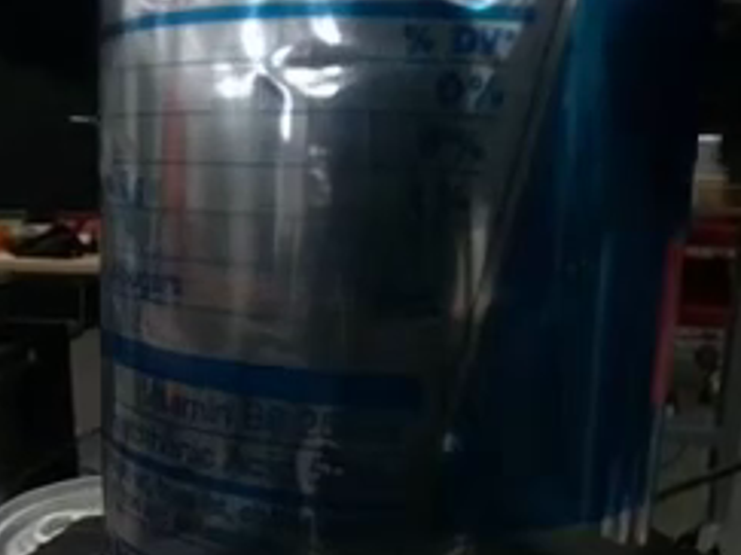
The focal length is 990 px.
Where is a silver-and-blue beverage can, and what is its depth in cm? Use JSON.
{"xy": [413, 19], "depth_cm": 6.4}
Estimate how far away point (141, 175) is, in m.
0.076
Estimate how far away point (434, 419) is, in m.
0.071
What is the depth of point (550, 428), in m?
0.073
